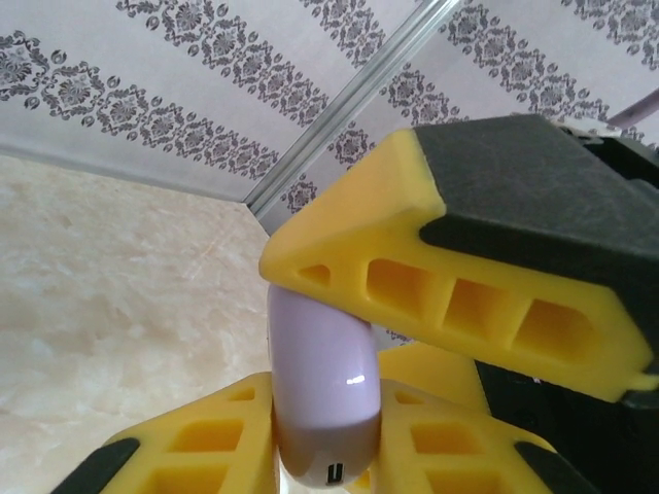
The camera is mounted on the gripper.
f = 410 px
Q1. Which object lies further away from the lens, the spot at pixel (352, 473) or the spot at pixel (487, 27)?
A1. The spot at pixel (487, 27) sits farther back.

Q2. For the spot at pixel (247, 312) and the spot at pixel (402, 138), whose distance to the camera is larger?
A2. The spot at pixel (247, 312) is more distant.

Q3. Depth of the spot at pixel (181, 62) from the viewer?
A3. 18.6 in, roughly.

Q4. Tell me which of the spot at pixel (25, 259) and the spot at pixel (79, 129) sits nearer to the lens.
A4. I'd say the spot at pixel (25, 259).

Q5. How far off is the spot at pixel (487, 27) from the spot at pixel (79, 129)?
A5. About 23.9 in, straight-line.

